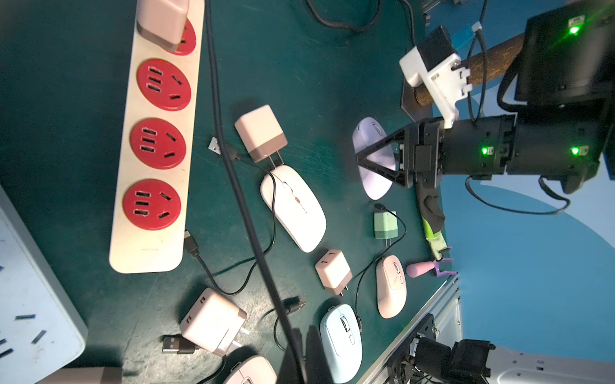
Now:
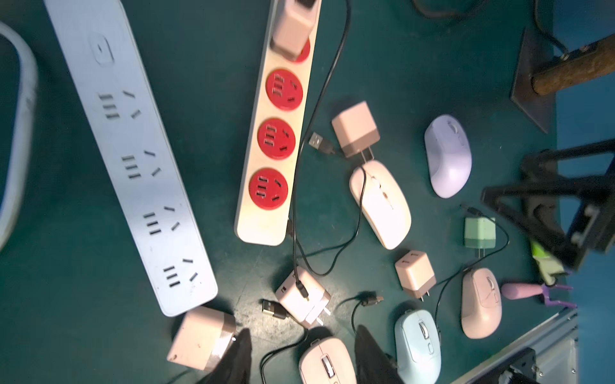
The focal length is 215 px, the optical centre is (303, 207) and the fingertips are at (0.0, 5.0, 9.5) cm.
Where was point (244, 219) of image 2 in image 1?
[120, 245]
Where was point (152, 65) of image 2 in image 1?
out of view
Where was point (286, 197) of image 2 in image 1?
[179, 212]
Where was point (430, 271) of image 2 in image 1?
[346, 267]
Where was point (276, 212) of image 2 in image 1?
[167, 230]
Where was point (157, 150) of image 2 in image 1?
out of view
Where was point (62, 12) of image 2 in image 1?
out of view
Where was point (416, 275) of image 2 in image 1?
[334, 274]
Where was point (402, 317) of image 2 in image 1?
[326, 315]
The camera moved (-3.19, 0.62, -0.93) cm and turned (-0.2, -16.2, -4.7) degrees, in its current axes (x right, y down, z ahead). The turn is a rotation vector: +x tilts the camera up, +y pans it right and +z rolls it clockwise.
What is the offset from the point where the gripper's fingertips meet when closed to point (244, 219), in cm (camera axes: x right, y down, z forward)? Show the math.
Same point in image 1: (120, 245)
Lens distortion: small
Corrected for the turn = (120, 245) rotated by (0.2, 16.2, 4.7) degrees = (204, 228)
Disparity in x = 204 - 244 = -40 px
Pixels from centre = 204 - 303 = -99 px
Depth = (focal length · move right - pixels from centre · move ahead) / disparity = (215 · (-3.19) - (-99) · (-0.93)) / (-40) = (-685.85 - 92.07) / (-40) = -777.92 / (-40) = 19.4 cm
Right of the camera ≈ -5.3 cm
Down from the camera ≈ 0.9 cm
Offset = (right, down, depth) - fingertips = (-5.3, 0.9, 19.4) - (0.0, 5.0, 9.5) = (-5.3, -4.1, 9.9) cm
If I closed now, would that point be between the fingertips? no
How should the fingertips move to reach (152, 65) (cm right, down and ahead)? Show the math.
Same point in image 1: out of view, so can't triangulate
Depth by eye ≈ 18.7 cm
Right of the camera ≈ -13.1 cm
Down from the camera ≈ -11.7 cm
Offset = (right, down, depth) - fingertips = (-13.1, -11.7, 18.7) - (0.0, 5.0, 9.5) = (-13.1, -16.7, 9.2) cm
If I closed now, would that point be between the fingertips? no
